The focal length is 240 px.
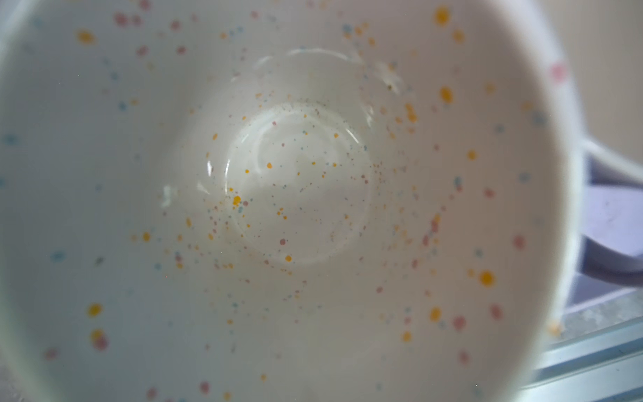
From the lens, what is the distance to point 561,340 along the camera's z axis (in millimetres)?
148

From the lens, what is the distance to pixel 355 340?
0.07m

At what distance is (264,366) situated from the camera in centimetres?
6.8

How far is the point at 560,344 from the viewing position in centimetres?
14.9

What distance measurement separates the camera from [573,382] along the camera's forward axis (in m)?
0.15

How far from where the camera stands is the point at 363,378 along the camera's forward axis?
62 mm

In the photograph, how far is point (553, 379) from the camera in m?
0.15

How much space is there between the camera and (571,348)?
14.9 centimetres

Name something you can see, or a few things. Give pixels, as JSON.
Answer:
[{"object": "speckled mug", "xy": [295, 185]}]

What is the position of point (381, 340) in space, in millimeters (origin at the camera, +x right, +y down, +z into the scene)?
(17, 37, 69)

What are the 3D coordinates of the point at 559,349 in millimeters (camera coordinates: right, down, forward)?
(141, 82, 149)
